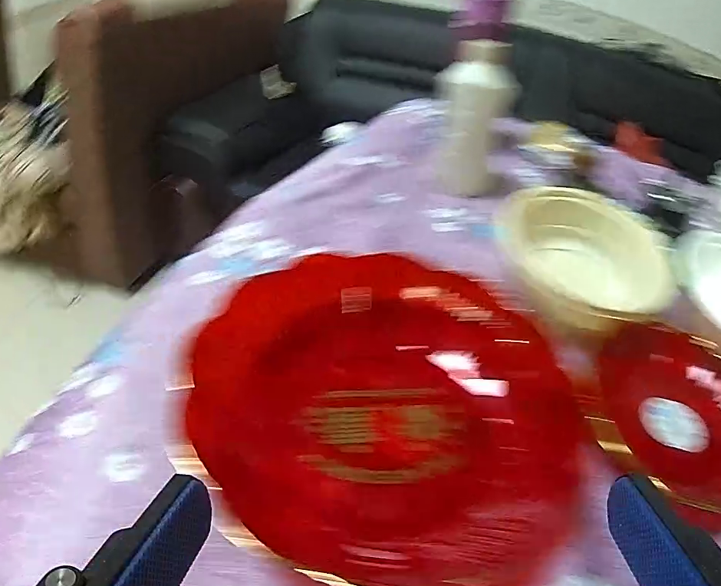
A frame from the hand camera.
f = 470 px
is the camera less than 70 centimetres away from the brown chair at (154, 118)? no
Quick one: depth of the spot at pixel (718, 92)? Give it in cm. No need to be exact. approx. 120 centimetres
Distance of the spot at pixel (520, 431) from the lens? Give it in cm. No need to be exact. approx. 24 centimetres
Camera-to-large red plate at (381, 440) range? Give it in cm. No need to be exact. approx. 24 centimetres
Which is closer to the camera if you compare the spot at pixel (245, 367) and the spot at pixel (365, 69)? the spot at pixel (245, 367)
